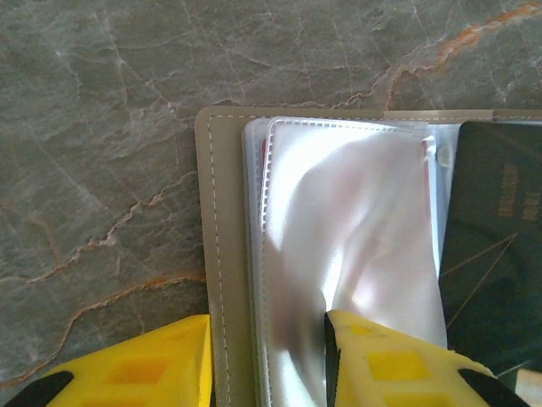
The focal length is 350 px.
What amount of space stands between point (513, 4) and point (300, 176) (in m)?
0.115

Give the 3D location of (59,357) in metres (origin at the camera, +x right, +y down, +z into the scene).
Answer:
(-0.053, 0.038, 0.086)

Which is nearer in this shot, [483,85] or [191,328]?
[191,328]

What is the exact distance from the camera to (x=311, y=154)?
93mm

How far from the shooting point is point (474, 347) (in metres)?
0.099

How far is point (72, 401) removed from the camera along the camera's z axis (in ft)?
0.183

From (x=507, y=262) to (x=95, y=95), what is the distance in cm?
12.2

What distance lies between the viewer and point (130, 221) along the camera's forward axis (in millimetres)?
92

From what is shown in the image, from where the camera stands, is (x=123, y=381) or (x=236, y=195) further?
(x=236, y=195)

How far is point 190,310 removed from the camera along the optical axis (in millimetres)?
95

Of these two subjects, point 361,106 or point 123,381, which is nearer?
point 123,381

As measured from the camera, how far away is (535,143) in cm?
9.9

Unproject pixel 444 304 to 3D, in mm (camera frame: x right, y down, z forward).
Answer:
(51, 30, 103)

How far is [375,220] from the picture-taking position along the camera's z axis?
9.9 centimetres

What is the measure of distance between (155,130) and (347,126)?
0.053 meters

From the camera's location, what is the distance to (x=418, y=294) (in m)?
0.101

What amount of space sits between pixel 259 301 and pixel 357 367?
33 mm
